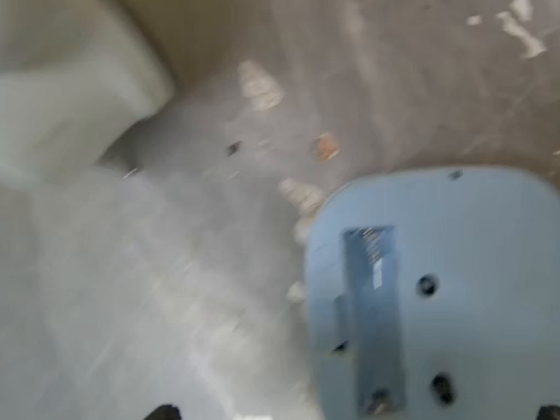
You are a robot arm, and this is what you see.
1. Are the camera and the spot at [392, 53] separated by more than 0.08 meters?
yep
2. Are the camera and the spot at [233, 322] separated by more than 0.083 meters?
yep
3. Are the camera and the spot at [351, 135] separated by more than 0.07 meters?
yep
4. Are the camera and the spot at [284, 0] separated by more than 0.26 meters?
nope
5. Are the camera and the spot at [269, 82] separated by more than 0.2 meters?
nope
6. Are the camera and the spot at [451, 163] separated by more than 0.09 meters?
yep
